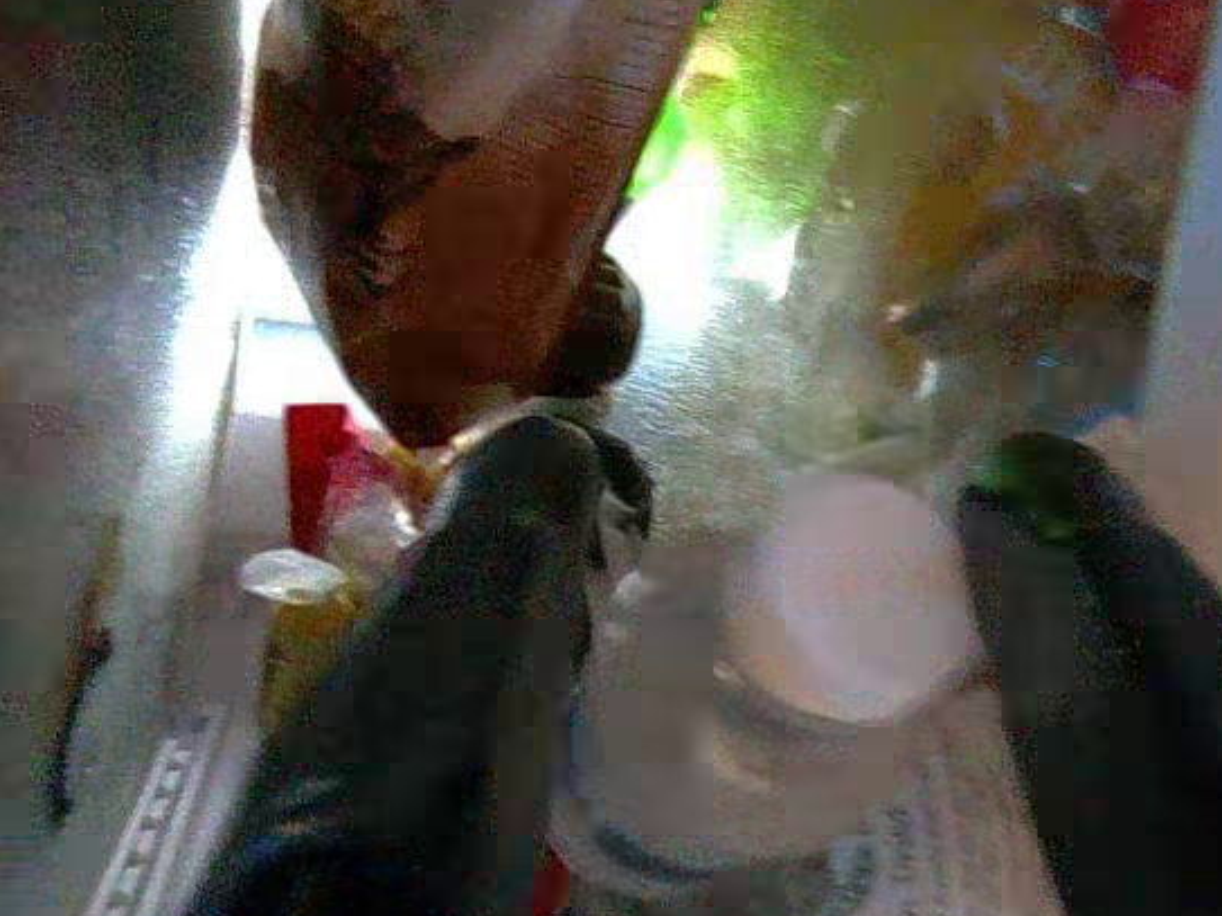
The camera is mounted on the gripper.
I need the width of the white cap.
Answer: 0.024 m
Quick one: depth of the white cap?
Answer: 0.095 m
